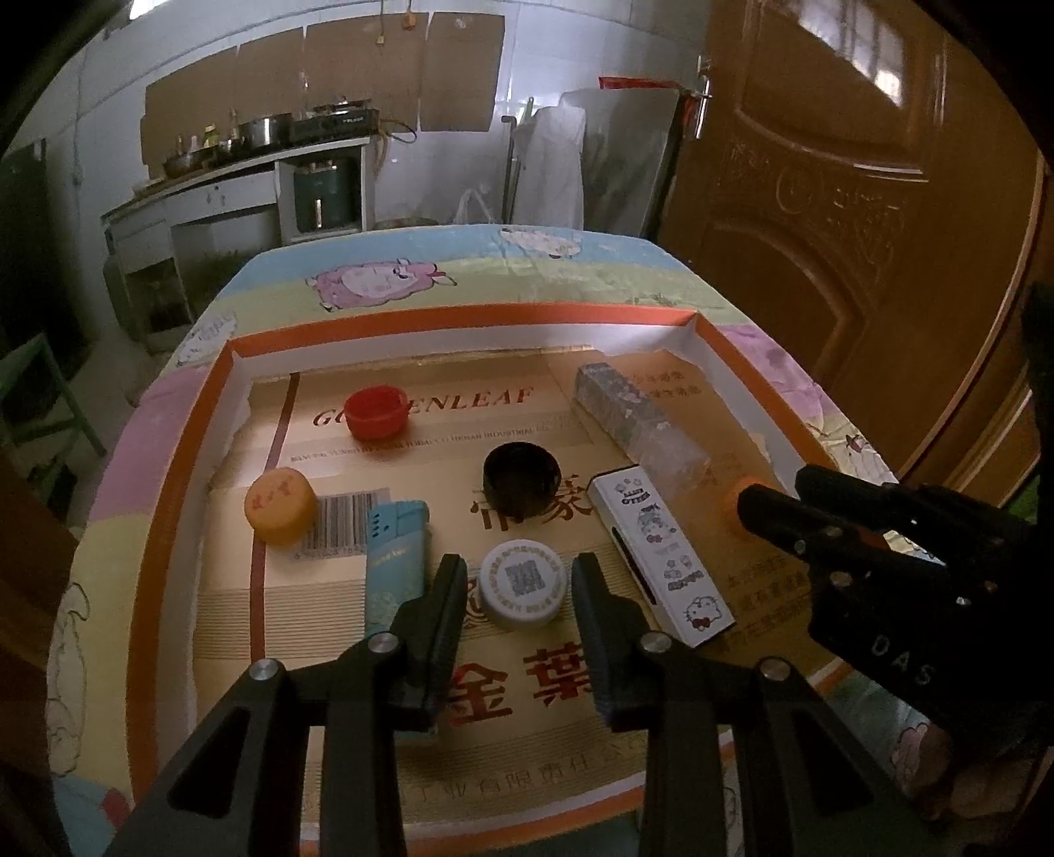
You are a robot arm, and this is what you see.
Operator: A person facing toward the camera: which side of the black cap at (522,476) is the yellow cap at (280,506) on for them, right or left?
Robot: right
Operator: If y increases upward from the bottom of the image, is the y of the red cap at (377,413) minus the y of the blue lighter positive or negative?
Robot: positive
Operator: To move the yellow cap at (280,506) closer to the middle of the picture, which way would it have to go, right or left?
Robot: right
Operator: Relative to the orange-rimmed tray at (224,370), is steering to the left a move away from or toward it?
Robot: toward
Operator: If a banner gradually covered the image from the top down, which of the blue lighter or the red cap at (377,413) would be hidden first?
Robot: the red cap
